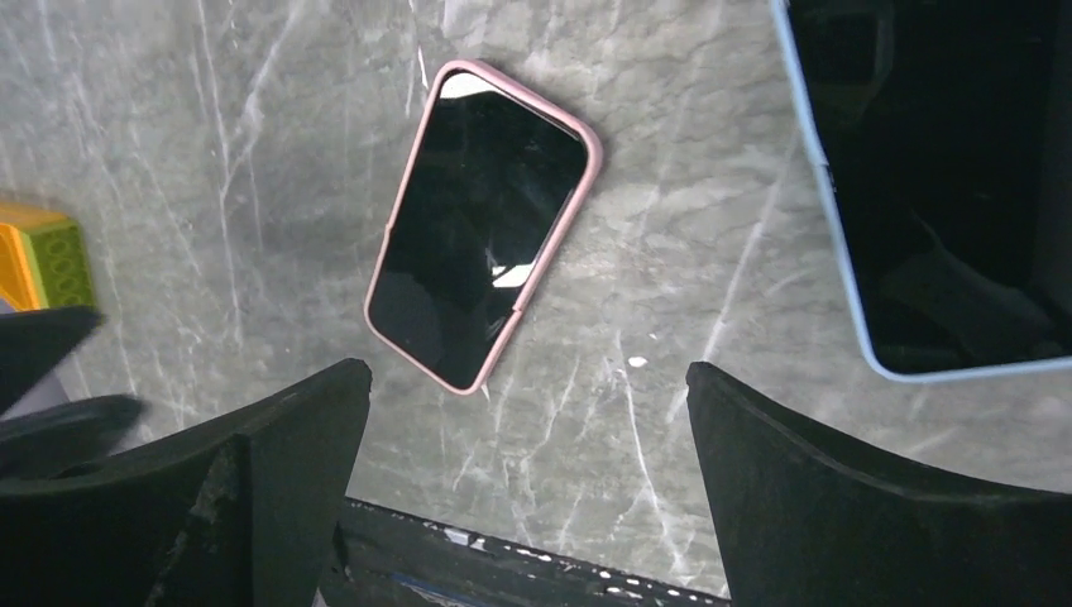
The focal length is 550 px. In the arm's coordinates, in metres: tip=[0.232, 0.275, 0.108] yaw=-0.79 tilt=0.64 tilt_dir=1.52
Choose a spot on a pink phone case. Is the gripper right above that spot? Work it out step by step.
Pink phone case: pixel (478, 68)
Where the gripper would land: (637, 263)
Offset right in the image ~ -0.063 m
Offset up in the image ~ 0.074 m
Image right, in the arm's axes = (cos(yaw), sin(yaw)) = (cos(-0.79), sin(-0.79)) = (0.704, -0.710)
Image up, in the arm's axes = (-sin(yaw), cos(yaw)) = (0.710, 0.704)
Move = offset right * image right + offset up * image up = -0.063 * (0.704, -0.710) + 0.074 * (0.710, 0.704) = (0.008, 0.097) m
Target = tip + move = (0.232, 0.275) + (0.008, 0.097) = (0.240, 0.372) m
Length of the move = sqrt(0.008**2 + 0.097**2) = 0.097 m
Lined up (within 0.02 m)? 0.097 >= 0.02, so no
